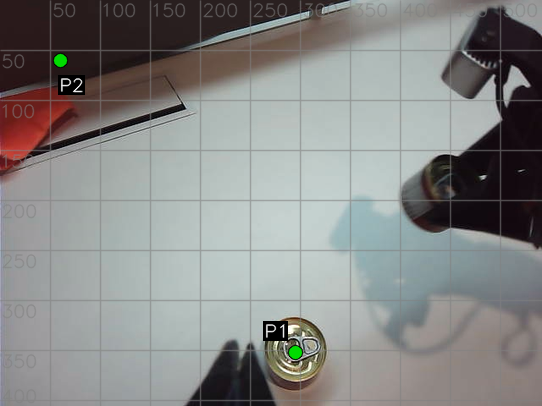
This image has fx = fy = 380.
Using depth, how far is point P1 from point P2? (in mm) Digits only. 542
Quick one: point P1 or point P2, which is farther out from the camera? point P2
